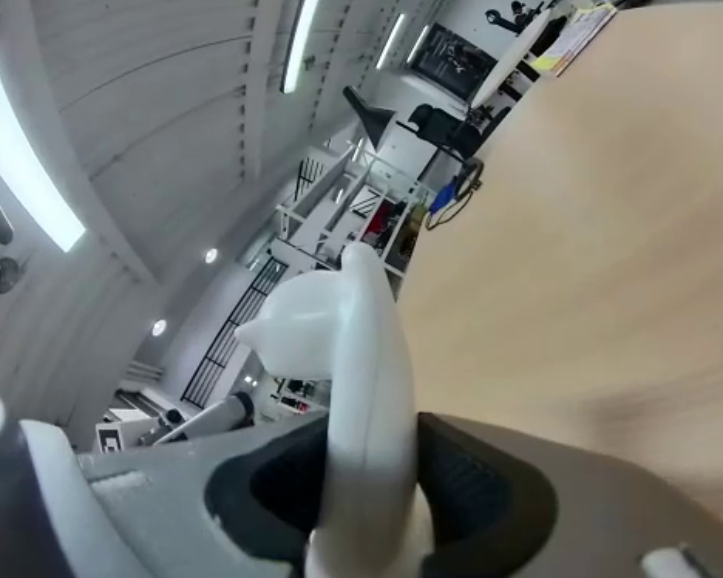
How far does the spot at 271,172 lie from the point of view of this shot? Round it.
~2.78m
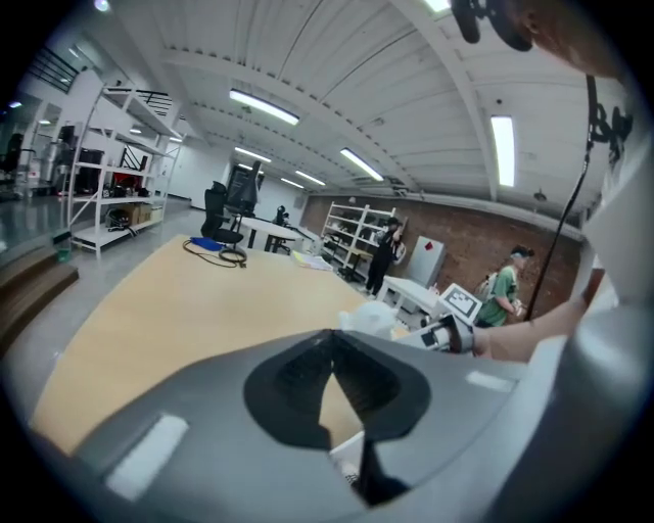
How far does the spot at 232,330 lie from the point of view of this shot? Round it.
~0.27m
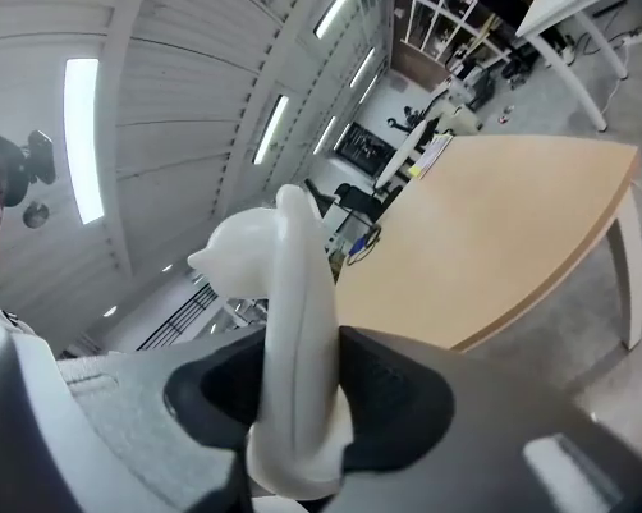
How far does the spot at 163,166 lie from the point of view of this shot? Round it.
~1.41m
